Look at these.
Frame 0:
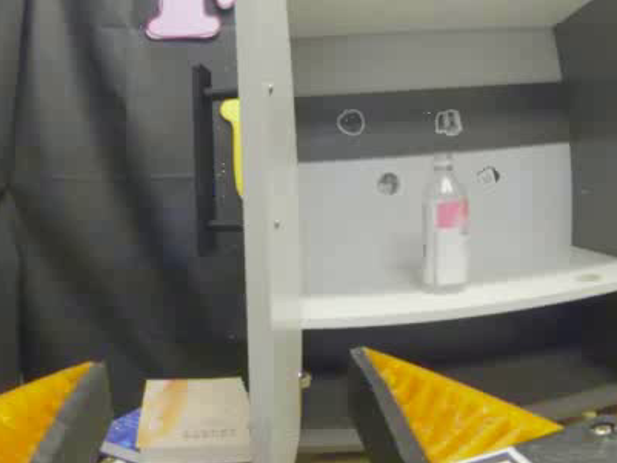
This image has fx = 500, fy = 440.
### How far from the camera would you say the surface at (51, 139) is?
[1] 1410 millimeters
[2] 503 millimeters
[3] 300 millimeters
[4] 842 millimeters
[2] 503 millimeters

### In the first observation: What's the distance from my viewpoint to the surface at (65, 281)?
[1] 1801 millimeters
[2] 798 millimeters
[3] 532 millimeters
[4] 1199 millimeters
[3] 532 millimeters

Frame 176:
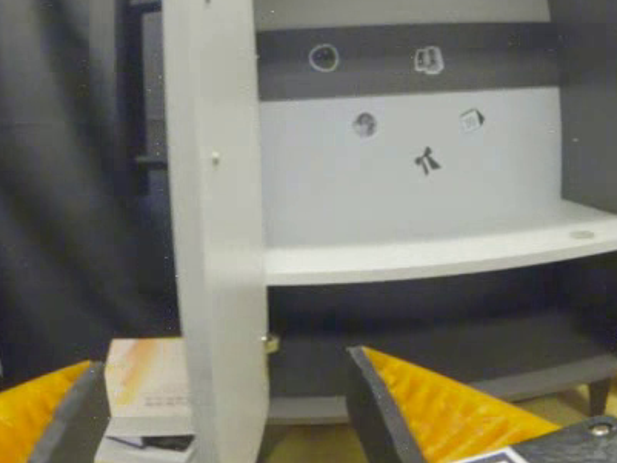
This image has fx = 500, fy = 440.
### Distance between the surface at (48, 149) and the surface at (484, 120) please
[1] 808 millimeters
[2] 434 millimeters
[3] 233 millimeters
[1] 808 millimeters

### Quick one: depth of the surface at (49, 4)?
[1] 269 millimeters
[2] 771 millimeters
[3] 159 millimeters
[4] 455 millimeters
[2] 771 millimeters

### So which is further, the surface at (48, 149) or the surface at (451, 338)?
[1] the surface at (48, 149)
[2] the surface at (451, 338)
[1] the surface at (48, 149)

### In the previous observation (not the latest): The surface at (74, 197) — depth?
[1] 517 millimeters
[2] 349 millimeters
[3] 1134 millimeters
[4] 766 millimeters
[1] 517 millimeters

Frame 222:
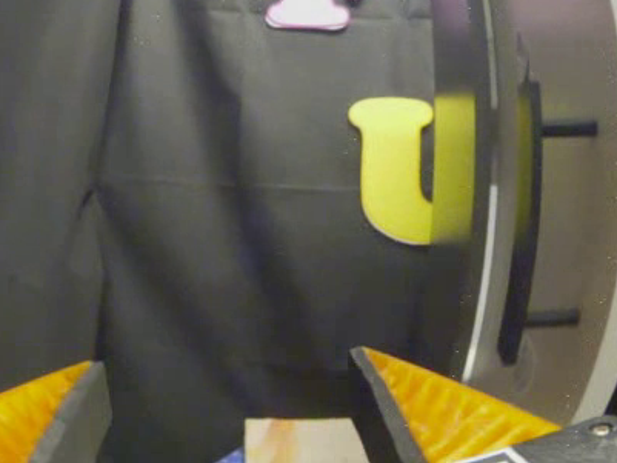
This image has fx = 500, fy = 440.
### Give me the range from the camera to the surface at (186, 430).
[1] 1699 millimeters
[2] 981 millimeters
[2] 981 millimeters

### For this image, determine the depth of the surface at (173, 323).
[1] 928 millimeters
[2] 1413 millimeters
[1] 928 millimeters

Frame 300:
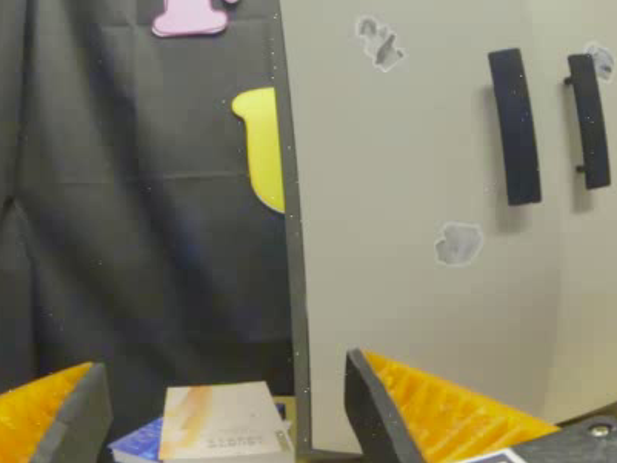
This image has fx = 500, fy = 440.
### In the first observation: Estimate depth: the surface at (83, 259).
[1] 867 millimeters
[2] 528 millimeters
[2] 528 millimeters

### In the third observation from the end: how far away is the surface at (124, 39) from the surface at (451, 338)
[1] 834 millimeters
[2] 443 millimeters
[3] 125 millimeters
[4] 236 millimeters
[1] 834 millimeters

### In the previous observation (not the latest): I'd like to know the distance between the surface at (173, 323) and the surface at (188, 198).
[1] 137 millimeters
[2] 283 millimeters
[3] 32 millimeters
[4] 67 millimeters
[2] 283 millimeters

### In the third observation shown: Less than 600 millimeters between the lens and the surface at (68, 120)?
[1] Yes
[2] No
[2] No

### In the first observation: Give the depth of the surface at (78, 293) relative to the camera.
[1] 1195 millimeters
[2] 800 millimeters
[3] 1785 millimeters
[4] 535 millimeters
[4] 535 millimeters

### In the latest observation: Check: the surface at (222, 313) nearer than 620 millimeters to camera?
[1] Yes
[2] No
[2] No

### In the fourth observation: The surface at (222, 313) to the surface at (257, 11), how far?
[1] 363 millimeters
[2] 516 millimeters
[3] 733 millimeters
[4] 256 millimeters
[3] 733 millimeters

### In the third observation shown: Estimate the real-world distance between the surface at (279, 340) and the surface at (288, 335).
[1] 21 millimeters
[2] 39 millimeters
[1] 21 millimeters

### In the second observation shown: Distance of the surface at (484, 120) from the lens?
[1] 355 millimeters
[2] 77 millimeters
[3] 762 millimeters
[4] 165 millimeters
[3] 762 millimeters

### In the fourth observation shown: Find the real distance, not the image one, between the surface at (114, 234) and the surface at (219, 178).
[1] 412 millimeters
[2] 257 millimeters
[2] 257 millimeters

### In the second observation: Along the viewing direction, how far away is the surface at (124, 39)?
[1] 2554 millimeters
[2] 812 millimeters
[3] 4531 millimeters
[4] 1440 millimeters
[2] 812 millimeters

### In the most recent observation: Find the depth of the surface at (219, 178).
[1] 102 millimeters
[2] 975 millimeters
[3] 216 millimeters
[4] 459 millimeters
[2] 975 millimeters

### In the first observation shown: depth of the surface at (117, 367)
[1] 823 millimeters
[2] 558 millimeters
[2] 558 millimeters

